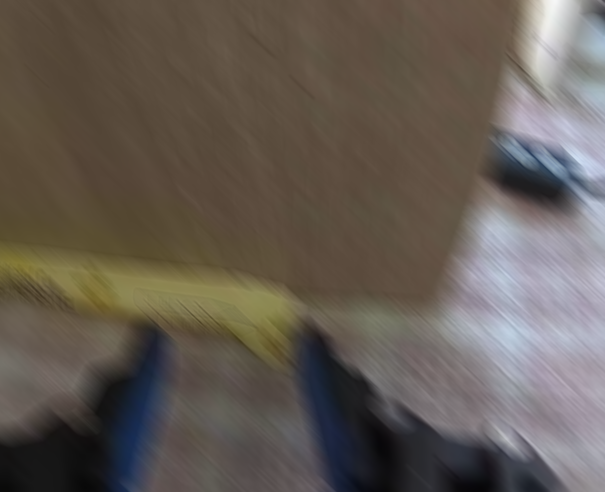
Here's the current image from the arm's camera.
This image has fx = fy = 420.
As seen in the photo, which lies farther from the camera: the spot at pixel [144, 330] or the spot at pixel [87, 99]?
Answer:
the spot at pixel [144, 330]
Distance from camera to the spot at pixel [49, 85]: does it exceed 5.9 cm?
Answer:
yes
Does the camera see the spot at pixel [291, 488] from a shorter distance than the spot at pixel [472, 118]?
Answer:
no
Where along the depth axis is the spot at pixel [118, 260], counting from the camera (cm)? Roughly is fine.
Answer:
about 14 cm
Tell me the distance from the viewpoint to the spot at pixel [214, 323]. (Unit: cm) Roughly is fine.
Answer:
about 13 cm
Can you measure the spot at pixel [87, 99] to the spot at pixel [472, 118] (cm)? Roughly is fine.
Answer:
about 9 cm
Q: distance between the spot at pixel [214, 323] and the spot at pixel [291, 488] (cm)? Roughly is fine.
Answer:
about 6 cm
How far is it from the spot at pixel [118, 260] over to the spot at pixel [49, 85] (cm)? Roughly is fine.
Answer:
about 7 cm
